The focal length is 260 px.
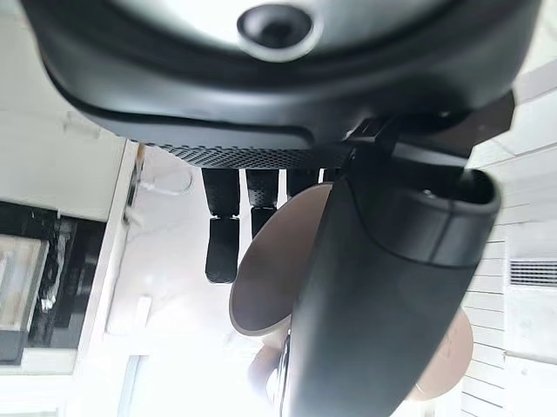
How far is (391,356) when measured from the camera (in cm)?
7.2

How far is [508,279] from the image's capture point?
1.120m

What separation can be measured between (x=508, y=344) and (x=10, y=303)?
1822mm

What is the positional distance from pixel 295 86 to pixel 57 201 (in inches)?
53.29

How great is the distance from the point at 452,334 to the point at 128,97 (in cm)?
13.2

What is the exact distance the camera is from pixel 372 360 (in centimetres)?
7.4

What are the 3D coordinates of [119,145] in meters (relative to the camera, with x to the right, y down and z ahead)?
(-0.740, -0.321, 1.142)

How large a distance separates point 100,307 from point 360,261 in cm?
131.4

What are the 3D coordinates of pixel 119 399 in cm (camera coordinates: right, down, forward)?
(-76.1, 80.5, 116.9)

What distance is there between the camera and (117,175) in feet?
3.719

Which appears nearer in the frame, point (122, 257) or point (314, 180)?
point (314, 180)

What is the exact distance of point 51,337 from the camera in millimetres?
1011

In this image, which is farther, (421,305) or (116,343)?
(116,343)

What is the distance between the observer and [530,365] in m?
1.003

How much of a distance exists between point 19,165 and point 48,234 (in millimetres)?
281

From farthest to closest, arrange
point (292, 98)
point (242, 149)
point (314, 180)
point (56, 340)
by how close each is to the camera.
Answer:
point (56, 340) → point (314, 180) → point (242, 149) → point (292, 98)

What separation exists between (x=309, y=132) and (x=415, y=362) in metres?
0.066

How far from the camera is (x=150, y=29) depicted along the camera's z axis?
4.6cm

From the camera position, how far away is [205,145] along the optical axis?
0.225 ft

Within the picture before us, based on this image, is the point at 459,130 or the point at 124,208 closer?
the point at 459,130

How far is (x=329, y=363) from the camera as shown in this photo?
78 millimetres

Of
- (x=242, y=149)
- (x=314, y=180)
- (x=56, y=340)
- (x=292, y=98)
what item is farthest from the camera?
(x=56, y=340)

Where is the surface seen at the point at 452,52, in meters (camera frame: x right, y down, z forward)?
(0.027, -0.028, 0.044)
